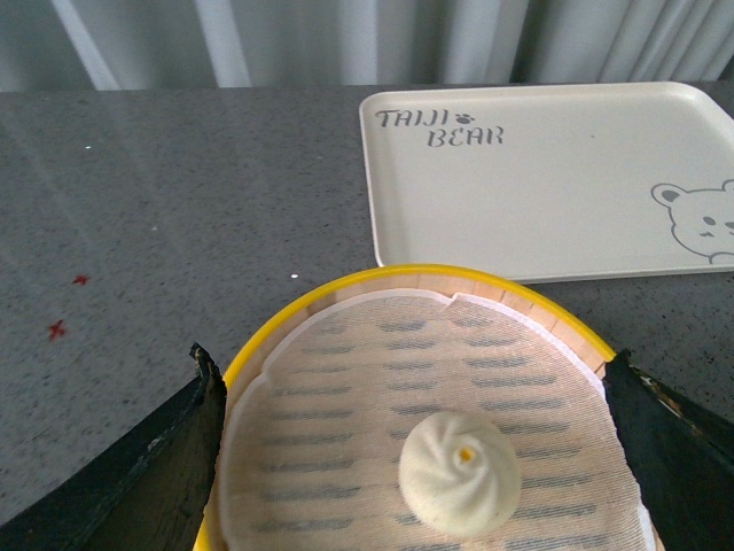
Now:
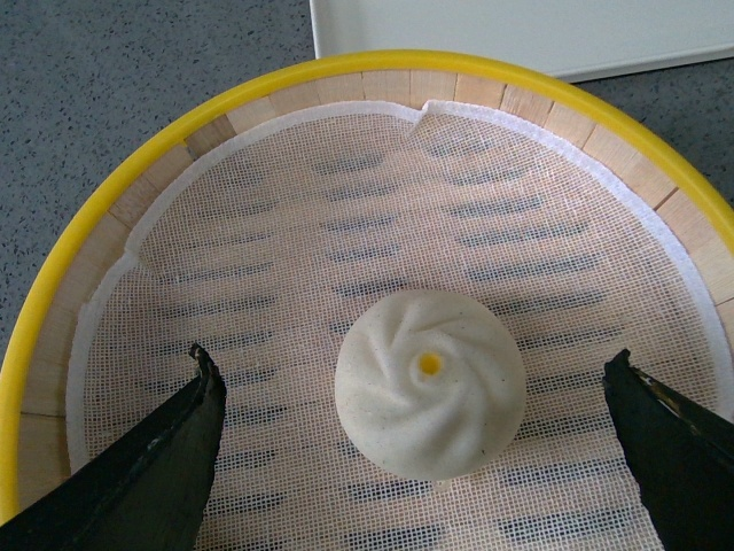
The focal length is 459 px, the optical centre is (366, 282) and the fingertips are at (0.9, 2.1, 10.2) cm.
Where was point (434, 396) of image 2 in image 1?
[468, 474]
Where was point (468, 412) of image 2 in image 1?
[488, 487]
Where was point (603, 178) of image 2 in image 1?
[564, 350]
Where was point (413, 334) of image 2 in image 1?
[455, 436]
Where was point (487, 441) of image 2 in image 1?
[499, 508]
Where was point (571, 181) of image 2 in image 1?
[545, 350]
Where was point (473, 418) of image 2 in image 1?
[491, 491]
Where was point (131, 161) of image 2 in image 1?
[277, 315]
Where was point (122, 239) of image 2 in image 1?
[260, 363]
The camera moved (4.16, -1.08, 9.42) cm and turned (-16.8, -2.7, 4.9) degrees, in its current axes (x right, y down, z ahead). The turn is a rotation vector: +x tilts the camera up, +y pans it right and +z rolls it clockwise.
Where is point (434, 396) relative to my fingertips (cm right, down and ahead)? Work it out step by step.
Match in image 1: (468, 474)
Lens distortion: small
Without the rotation = (468, 474) rotated by (16.8, 2.7, -4.9) degrees = (493, 321)
Shift in y = 321 - 396 = -75 px
Pixels from centre = 321 - 282 = 39 px
Depth = (focal length · move down - pixels from centre · move ahead) / shift = (459 · (-1.08) - 39 · 9.42) / (-75) = (-495.72 - 367.38) / (-75) = -863.1 / (-75) = 11.5 cm
Right of the camera = (x - centre x) · depth / focal length = (434 - 366) · 11.5 / 459 = 1.7 cm
Down from the camera = (y - centre y) · depth / focal length = (396 - 282) · 11.5 / 459 = 2.9 cm
From the fingertips = (right, down, depth) - fingertips = (1.7, 2.9, 11.5) - (0.9, 2.1, 10.2) = (0.8, 0.8, 1.3) cm
Between the fingers? maybe
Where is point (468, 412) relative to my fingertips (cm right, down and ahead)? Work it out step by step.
Match in image 1: (488, 487)
Lens distortion: small
Without the rotation = (488, 487) rotated by (16.8, 2.7, -4.9) degrees = (512, 331)
Shift in y = 331 - 412 = -81 px
Pixels from centre = 331 - 282 = 49 px
Depth = (focal length · move down - pixels from centre · move ahead) / shift = (459 · (-1.08) - 49 · 9.42) / (-81) = (-495.72 - 461.58) / (-81) = -957.3 / (-81) = 11.8 cm
Right of the camera = (x - centre x) · depth / focal length = (468 - 366) · 11.8 / 459 = 2.6 cm
Down from the camera = (y - centre y) · depth / focal length = (412 - 282) · 11.8 / 459 = 3.3 cm
From the fingertips = (right, down, depth) - fingertips = (2.6, 3.3, 11.8) - (0.9, 2.1, 10.2) = (1.7, 1.2, 1.6) cm
Between the fingers? no
